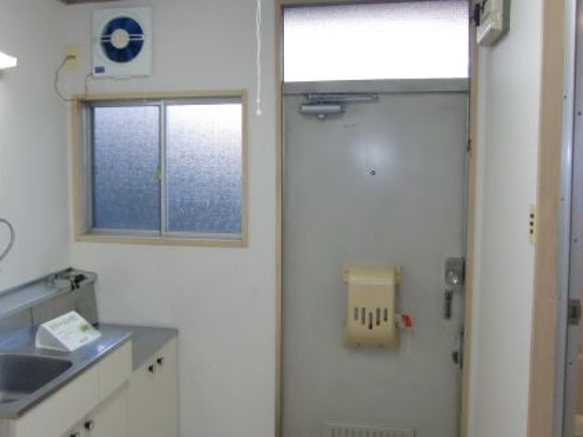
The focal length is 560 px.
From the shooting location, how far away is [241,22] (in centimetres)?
289

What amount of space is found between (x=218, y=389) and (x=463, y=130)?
1875 millimetres

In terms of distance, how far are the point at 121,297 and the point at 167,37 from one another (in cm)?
145

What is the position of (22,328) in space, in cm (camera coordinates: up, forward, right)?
(-50, 242, -121)

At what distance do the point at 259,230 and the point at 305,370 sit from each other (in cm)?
78

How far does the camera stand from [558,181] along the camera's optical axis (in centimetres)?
181

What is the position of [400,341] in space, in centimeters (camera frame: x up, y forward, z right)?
(-63, 295, 55)

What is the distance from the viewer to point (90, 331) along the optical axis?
242 centimetres

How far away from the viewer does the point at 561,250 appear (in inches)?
72.5

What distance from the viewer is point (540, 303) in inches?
72.2

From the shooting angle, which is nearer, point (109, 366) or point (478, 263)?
point (109, 366)

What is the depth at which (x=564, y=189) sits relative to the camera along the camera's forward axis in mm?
1837

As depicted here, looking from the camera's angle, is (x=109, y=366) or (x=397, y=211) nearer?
(x=109, y=366)

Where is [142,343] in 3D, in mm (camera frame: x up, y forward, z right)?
(-641, 2814, -763)

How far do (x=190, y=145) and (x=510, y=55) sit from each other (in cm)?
164

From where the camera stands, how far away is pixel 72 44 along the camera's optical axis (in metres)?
3.00

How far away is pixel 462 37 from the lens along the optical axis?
2839mm

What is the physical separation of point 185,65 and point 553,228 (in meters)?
1.97

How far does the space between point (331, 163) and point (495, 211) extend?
0.82 metres

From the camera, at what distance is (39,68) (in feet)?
9.11

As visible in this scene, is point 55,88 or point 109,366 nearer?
point 109,366
